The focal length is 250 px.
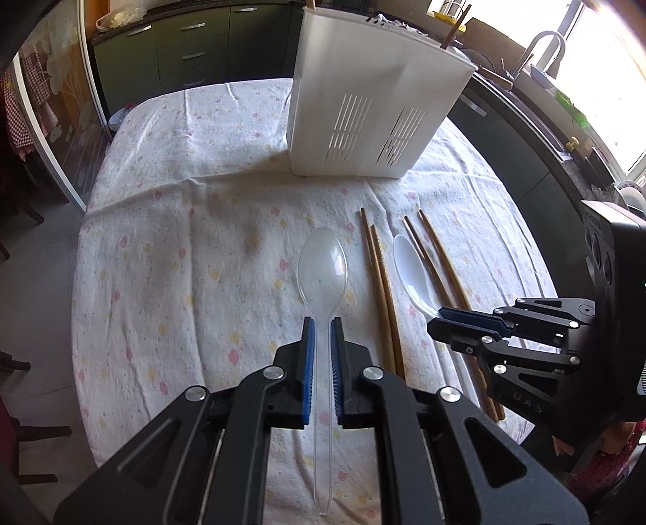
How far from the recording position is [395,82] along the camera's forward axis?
14.4 cm

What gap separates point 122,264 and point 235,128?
0.196 m

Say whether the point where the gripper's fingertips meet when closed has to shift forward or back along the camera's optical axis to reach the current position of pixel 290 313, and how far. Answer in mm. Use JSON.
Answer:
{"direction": "forward", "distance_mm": 44}

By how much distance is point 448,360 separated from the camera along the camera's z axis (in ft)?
0.595

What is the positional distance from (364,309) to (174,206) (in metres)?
0.185

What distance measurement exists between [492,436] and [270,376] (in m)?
0.072

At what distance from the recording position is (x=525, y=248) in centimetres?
27.5

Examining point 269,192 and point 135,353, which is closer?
point 135,353

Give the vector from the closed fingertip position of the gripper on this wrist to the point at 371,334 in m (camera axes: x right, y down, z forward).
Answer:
(0.038, 0.017, 0.049)

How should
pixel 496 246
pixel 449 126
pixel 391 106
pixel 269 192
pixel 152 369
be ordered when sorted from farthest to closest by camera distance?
pixel 449 126, pixel 496 246, pixel 269 192, pixel 391 106, pixel 152 369

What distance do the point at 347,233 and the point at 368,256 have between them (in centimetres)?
2.7

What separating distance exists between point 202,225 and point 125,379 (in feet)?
0.457

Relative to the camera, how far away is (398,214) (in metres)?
0.233

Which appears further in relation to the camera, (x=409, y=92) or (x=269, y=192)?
(x=269, y=192)

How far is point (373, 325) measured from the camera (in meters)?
0.183

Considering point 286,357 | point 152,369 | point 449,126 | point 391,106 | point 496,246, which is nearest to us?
point 286,357

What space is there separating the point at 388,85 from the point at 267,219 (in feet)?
0.482

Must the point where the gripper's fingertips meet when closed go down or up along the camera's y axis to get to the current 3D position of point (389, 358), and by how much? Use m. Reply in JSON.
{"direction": "down", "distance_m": 0.036}

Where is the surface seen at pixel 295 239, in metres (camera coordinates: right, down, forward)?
(-0.020, -0.021, 0.201)

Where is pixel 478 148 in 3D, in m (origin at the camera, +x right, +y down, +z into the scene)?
(0.460, -0.342, 0.563)

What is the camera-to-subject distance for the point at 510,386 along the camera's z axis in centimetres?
8.1

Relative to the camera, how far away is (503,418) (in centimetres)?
15.8

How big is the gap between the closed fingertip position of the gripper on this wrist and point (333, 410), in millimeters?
69

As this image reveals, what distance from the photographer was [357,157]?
219 mm

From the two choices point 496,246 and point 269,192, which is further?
point 496,246

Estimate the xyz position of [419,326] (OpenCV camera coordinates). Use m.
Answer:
(0.081, 0.051, 0.190)

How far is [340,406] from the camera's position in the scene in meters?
0.069
